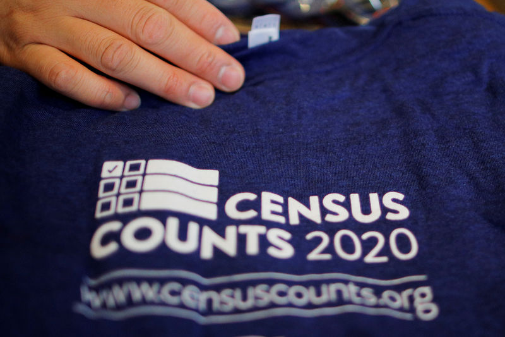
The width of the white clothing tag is 1.6 cm.
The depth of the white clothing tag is 30.5 cm.
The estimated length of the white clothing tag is 2.4 cm.
